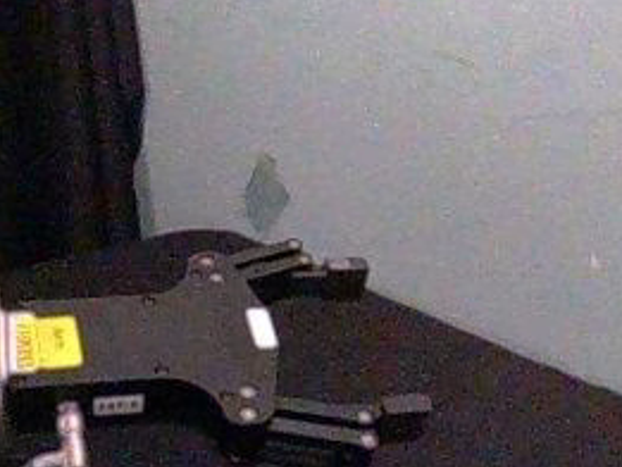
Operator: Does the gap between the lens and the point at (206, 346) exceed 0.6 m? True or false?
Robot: False.
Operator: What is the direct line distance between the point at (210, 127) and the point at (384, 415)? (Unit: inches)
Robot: About 23.3 in.
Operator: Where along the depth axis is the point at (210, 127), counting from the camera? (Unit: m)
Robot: About 0.887 m.
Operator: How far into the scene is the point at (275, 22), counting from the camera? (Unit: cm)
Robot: About 77.2 cm.
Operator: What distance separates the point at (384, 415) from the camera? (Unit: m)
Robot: About 0.330 m.
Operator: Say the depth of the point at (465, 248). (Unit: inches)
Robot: About 26.0 in.
